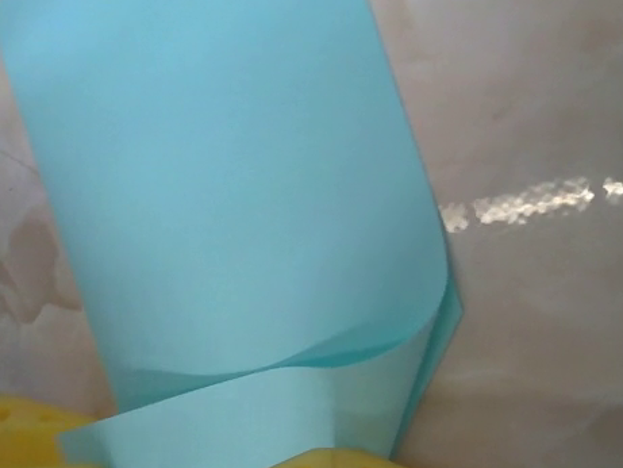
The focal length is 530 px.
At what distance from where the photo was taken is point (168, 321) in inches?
4.53

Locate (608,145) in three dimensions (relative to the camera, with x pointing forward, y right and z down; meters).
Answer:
(0.064, 0.036, -0.011)

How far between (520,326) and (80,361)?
0.114 meters

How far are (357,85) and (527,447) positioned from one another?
0.194 ft

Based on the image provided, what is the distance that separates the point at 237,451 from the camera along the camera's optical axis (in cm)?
10.7

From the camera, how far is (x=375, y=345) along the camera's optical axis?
86mm

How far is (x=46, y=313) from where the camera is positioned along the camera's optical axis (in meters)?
0.146

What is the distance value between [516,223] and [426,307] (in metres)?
0.018

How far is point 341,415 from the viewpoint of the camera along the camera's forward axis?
9.0cm

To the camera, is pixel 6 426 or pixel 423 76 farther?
pixel 6 426

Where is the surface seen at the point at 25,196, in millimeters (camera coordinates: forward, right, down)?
(144, -75, -10)

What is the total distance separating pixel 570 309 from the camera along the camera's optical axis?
68 mm

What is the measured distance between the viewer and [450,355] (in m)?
0.078

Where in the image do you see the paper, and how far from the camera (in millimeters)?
(214, 175), 102 millimeters

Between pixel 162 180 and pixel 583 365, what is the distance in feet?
0.276

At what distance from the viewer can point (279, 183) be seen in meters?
0.094

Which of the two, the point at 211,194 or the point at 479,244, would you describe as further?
the point at 211,194

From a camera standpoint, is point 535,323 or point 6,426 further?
point 6,426
